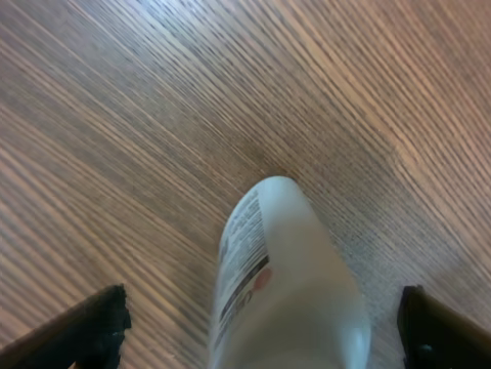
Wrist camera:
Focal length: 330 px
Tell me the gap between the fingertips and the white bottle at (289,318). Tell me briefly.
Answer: That's about 28 mm.
